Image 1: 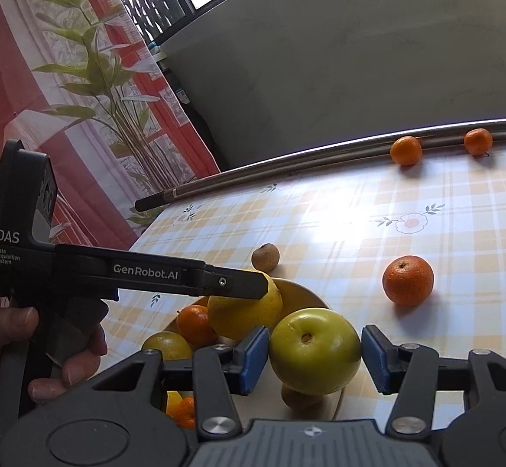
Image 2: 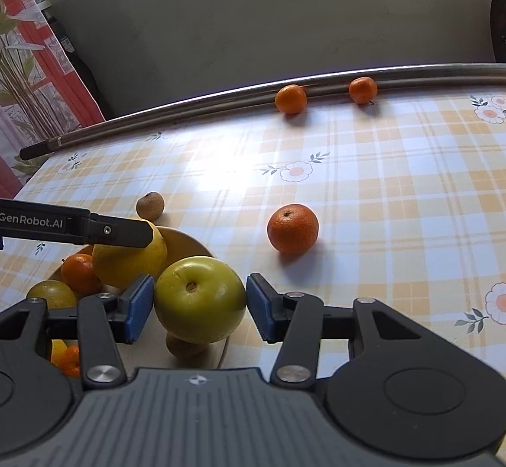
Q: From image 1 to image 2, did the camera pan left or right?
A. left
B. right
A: B
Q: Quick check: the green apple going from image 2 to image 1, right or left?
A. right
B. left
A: A
